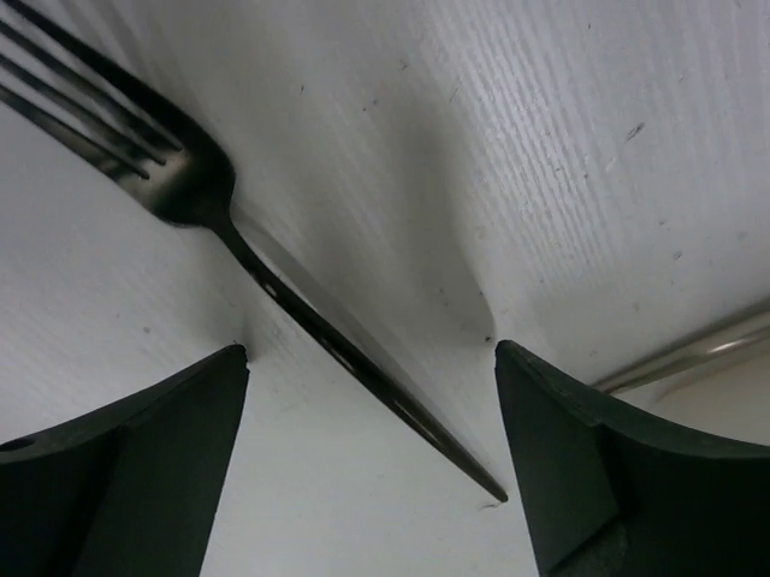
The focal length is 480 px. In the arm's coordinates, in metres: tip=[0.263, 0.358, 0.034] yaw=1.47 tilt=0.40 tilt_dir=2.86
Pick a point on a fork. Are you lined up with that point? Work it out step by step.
Fork: pixel (164, 161)
Spot straight below the gripper: (369, 342)
Offset right in the picture ≈ -0.050 m
Offset up in the picture ≈ 0.060 m
Picture right, in the arm's axes = (cos(yaw), sin(yaw)) = (cos(1.47), sin(1.47)) = (0.101, 0.995)
Picture up, in the arm's axes = (-sin(yaw), cos(yaw)) = (-0.995, 0.101)
Move = offset right × picture right + offset up × picture up = -0.050 × (0.101, 0.995) + 0.060 × (-0.995, 0.101) = (-0.065, -0.044) m
Target = tip + move = (0.263, 0.358) + (-0.065, -0.044) = (0.198, 0.314) m
Length of the move = √((-0.065)² + (-0.044)²) = 0.078 m
Lined up (within 0.02 m)? 0.078 ≥ 0.02, so no
